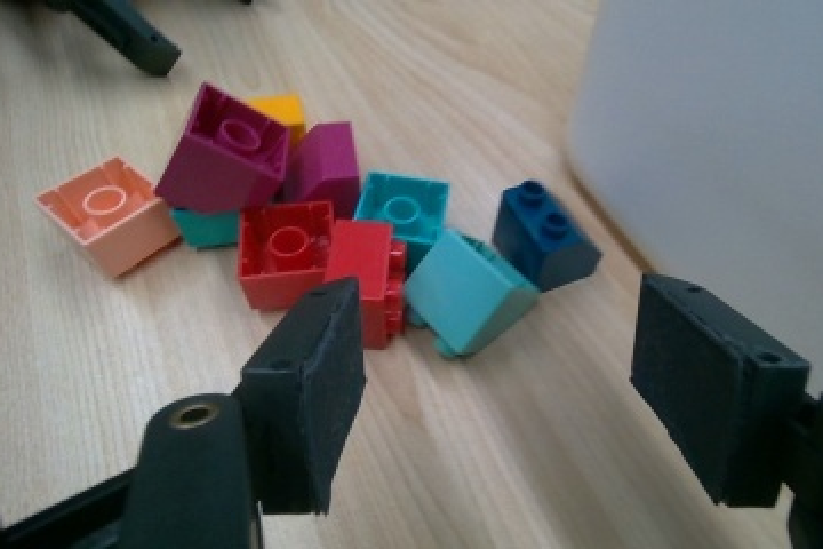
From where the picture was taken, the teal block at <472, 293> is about 16 cm away.
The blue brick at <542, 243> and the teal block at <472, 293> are 3 cm apart.
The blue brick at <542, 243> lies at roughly 17 cm from the camera.
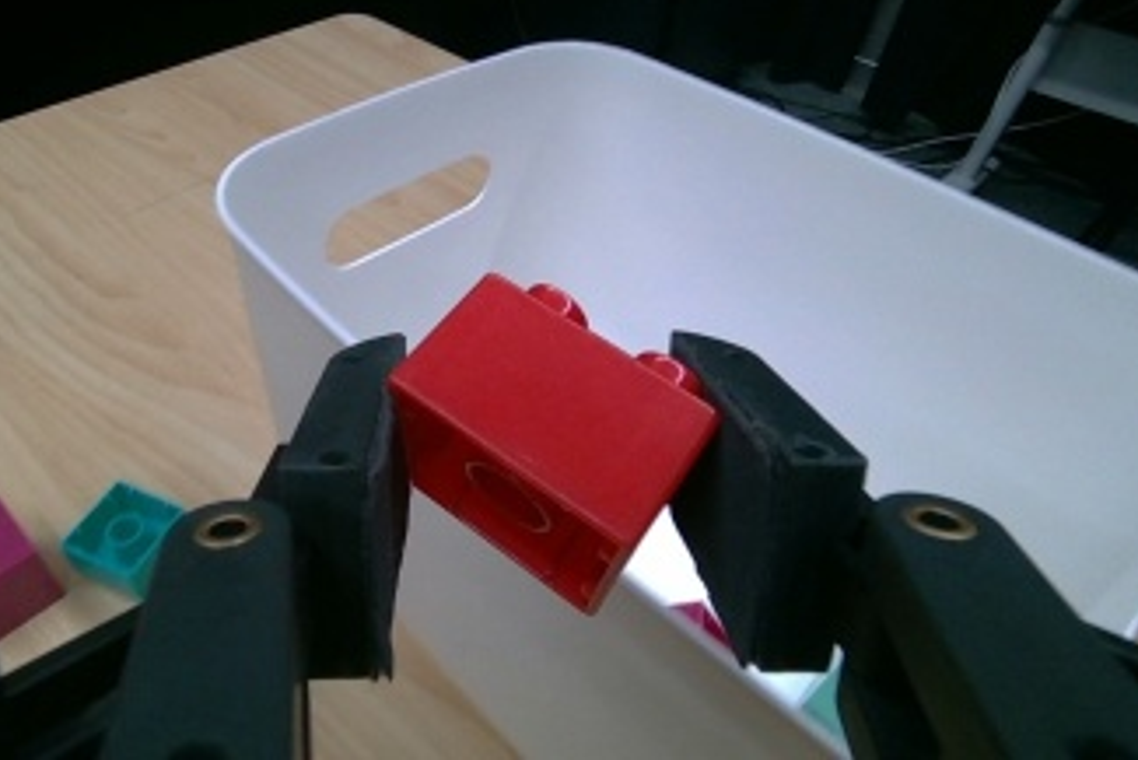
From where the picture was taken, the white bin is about 24 cm away.
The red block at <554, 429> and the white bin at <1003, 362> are 23 cm apart.
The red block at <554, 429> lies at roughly 9 cm from the camera.
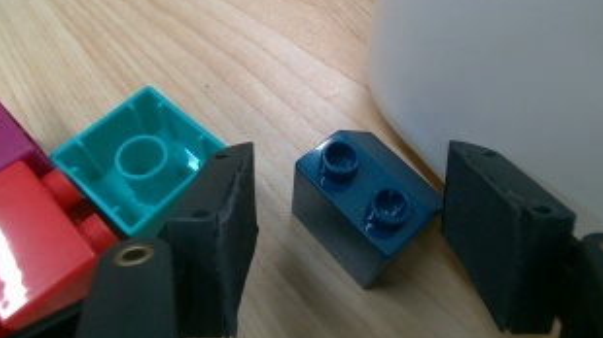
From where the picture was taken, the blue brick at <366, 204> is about 10 cm away.
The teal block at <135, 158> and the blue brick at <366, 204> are 6 cm apart.
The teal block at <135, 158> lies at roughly 11 cm from the camera.
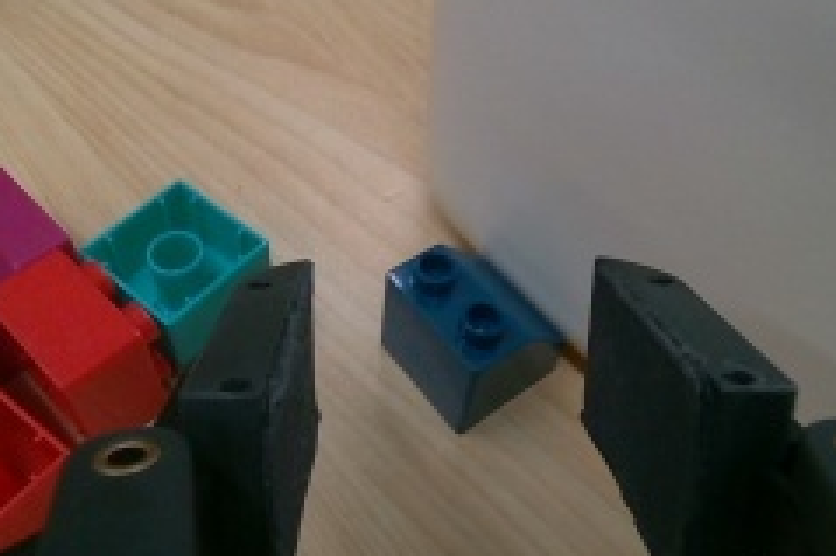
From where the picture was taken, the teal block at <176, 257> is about 18 cm away.
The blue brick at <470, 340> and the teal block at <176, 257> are 7 cm apart.
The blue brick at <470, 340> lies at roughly 16 cm from the camera.
